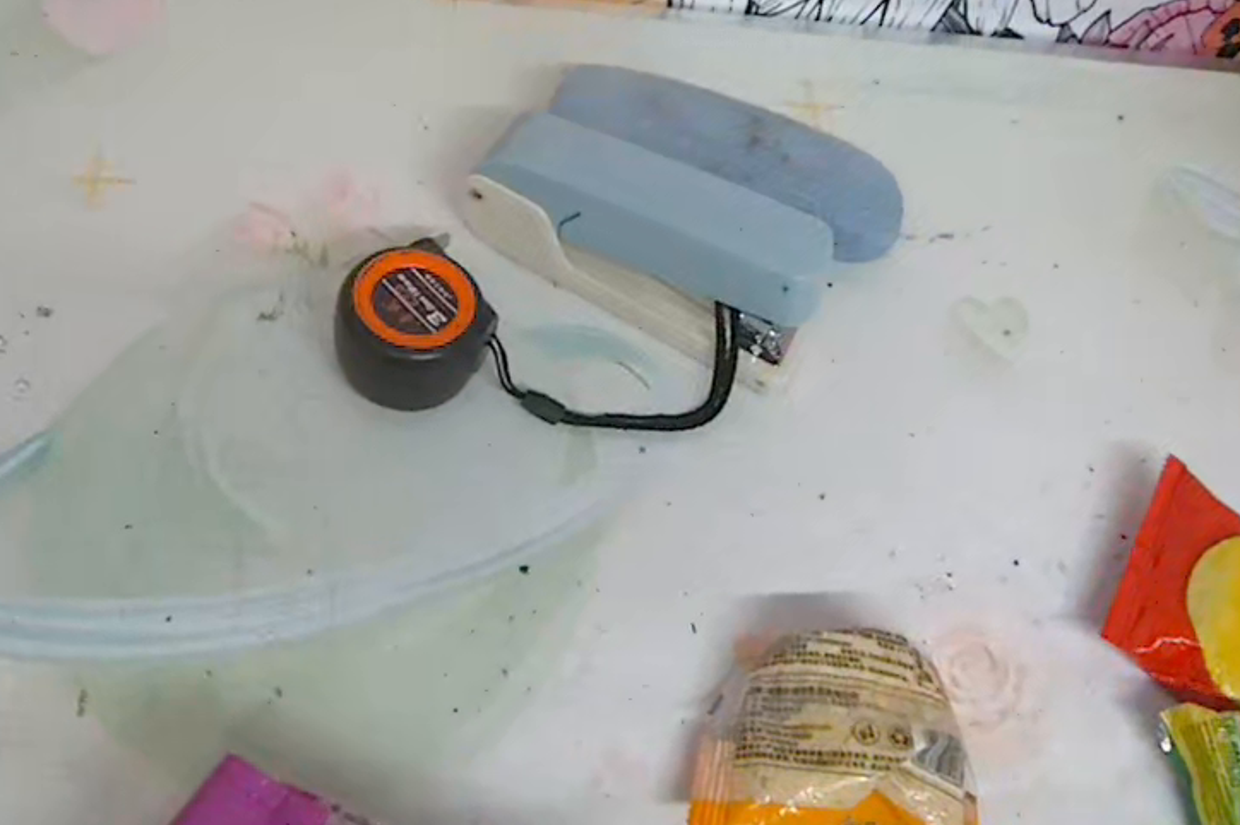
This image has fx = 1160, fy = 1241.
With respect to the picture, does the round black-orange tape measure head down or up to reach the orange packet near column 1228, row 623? down
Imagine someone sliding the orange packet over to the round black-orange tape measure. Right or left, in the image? left
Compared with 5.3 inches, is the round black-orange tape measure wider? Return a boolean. false
